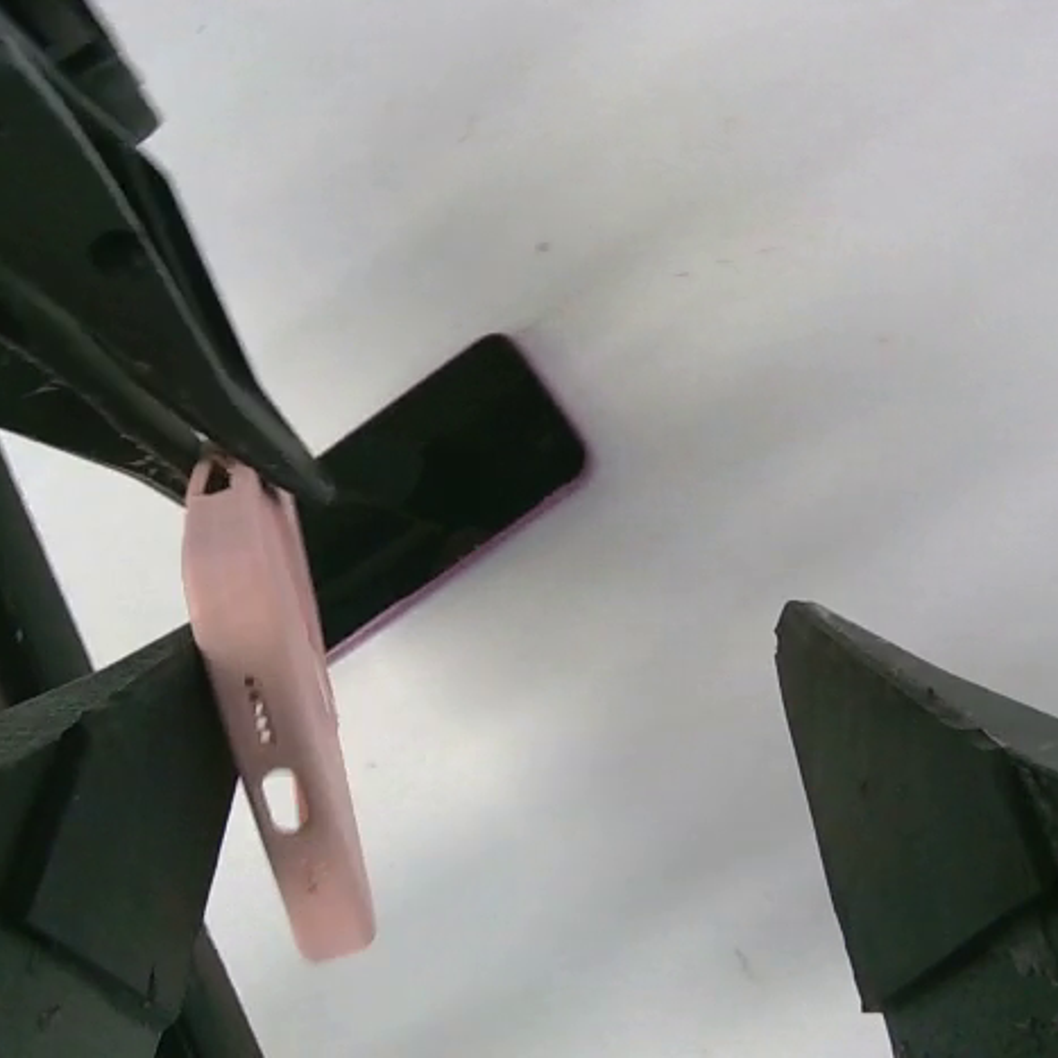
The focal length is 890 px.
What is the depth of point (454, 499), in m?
0.334
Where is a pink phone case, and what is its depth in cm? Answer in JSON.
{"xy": [248, 572], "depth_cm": 12.8}
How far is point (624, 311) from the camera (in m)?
0.338
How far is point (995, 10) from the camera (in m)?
0.328
